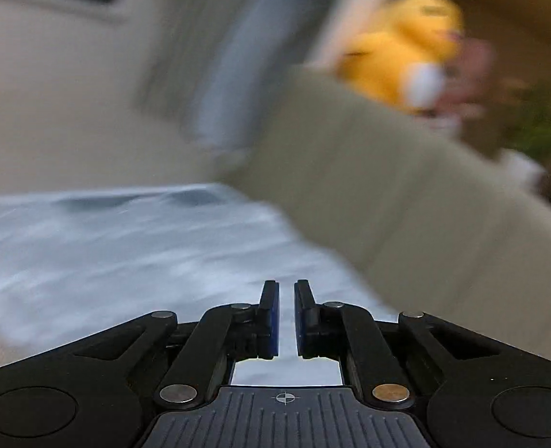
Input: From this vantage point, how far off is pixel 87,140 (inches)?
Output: Roughly 36.2 inches
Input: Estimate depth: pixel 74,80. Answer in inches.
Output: Roughly 42.7 inches
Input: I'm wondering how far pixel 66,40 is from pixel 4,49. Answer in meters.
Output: Roughly 0.232 meters
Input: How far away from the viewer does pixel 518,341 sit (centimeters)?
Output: Roughly 51.2 centimeters
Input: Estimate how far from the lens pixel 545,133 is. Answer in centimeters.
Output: Roughly 67.8 centimeters
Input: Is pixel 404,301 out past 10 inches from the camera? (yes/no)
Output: Yes
